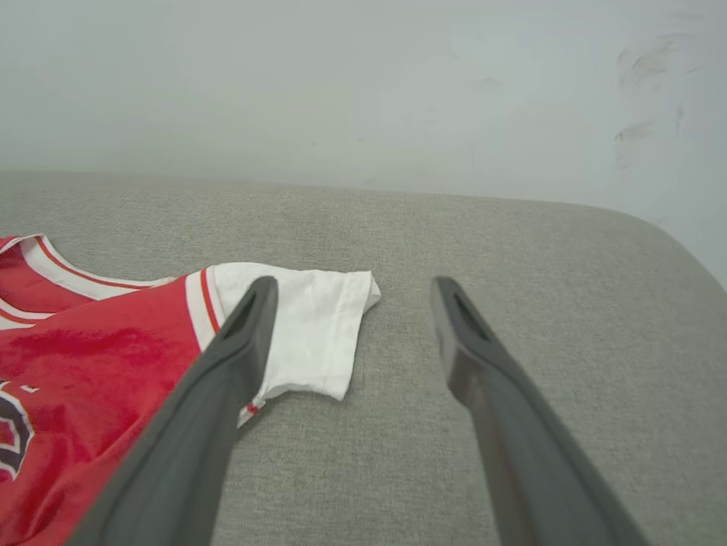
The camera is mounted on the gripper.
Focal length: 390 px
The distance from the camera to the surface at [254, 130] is 55.2 centimetres.
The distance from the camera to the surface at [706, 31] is 45.4 centimetres.
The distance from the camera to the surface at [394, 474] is 19.5 centimetres.
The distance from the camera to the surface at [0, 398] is 15.9 centimetres.
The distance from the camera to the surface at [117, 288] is 26.7 centimetres.
